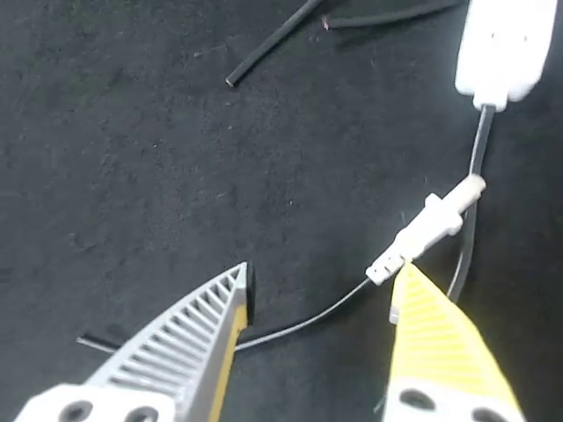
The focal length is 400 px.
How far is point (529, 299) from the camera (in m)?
0.15
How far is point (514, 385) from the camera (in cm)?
14.1
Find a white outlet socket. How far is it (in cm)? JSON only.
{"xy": [500, 44], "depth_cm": 15.7}
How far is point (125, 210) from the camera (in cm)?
18.8
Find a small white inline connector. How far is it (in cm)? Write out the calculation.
Position in the image: (427, 230)
Edge pixels: (390, 276), (476, 174)
Size in the image = sqrt((476 - 390)^2 + (276 - 174)^2) = 133 px
Real size ≈ 5.0 cm
Distance from the camera = focal length * real size / size in the image = 400 * 5.0 / 133 = 15.0 cm
